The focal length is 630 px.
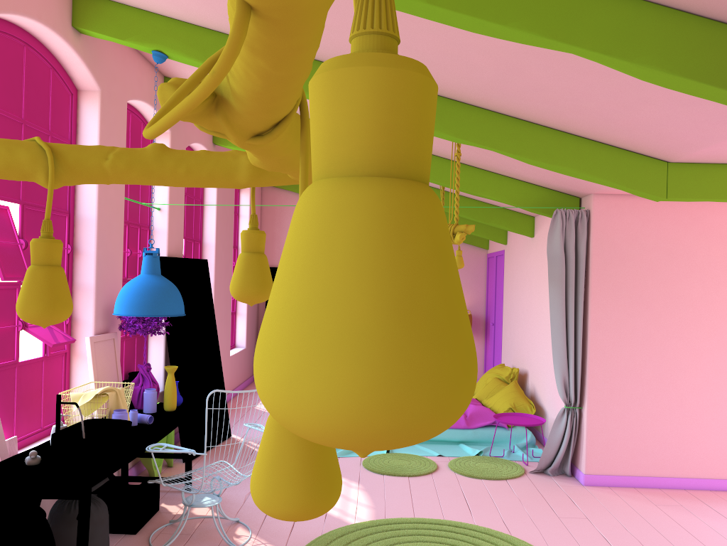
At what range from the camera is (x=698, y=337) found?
630cm

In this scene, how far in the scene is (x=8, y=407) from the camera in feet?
14.6

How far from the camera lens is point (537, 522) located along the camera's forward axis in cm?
532

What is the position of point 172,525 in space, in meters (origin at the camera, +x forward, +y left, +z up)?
(5.05, 1.53, -1.96)

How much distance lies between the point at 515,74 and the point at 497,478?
4.19m

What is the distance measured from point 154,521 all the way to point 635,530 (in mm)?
3952

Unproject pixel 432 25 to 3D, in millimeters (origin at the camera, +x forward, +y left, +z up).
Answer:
(3500, -381, 1416)

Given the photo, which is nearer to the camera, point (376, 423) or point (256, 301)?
point (376, 423)

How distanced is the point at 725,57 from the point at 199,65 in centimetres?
357

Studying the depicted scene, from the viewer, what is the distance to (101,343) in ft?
17.4

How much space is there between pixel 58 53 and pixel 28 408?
2705 millimetres

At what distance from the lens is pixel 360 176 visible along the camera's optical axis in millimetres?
263

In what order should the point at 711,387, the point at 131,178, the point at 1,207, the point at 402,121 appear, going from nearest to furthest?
the point at 402,121 → the point at 131,178 → the point at 1,207 → the point at 711,387

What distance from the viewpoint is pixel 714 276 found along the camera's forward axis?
630 centimetres

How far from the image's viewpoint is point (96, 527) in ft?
13.6

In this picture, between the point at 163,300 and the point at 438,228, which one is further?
the point at 163,300

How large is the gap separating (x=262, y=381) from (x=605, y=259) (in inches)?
258

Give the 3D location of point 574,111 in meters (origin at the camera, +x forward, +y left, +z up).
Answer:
(4.19, -1.40, 1.12)

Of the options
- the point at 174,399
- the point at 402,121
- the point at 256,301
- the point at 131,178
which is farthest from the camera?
the point at 174,399

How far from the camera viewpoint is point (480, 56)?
3.73 meters

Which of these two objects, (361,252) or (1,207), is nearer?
(361,252)

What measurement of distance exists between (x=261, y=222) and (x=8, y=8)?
8541 mm

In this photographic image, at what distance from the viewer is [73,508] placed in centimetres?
410
